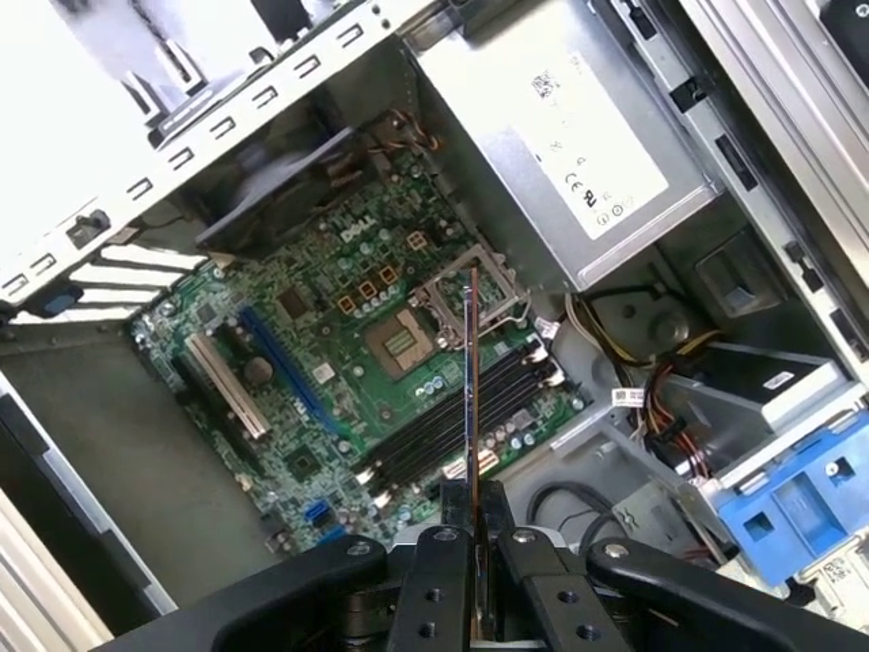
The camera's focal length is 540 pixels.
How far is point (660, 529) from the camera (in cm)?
35.1
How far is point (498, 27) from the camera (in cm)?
23.5
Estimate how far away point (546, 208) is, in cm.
24.1
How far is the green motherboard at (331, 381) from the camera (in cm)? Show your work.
Real size ≈ 21.1 cm
Edges: (220, 456), (460, 295)
Size in the image = √((460 - 220)² + (456 - 295)²) = 289 px
Distance = focal length × real size / size in the image = 540 × 21.1 / 289 = 39.4 cm
